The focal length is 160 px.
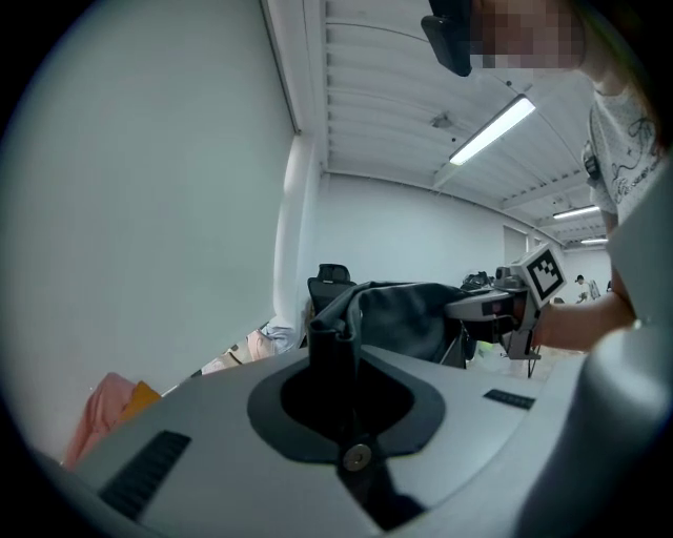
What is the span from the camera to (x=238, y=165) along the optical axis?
0.67 m

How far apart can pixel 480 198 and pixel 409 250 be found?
210.5cm

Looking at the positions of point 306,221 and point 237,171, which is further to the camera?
point 306,221

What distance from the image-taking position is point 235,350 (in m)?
0.79

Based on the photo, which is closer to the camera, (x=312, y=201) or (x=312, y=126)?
(x=312, y=126)

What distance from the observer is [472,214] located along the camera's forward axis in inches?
104.34

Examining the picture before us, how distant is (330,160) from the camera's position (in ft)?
7.59

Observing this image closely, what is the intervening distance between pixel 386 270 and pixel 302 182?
184.8 centimetres

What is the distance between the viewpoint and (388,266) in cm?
257.3

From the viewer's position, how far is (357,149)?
2.04 metres

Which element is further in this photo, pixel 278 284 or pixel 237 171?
pixel 278 284

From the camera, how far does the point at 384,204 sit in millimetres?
2547

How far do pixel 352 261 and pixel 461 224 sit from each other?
2332 mm

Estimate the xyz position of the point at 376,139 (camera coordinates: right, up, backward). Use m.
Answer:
(0.500, 1.771, -1.767)

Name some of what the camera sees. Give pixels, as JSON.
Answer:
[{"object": "black fabric", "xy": [405, 314]}]

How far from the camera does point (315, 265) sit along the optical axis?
8.199 feet

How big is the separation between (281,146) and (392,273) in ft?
7.62

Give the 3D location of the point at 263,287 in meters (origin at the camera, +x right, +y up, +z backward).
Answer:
(-0.622, -0.151, -1.200)
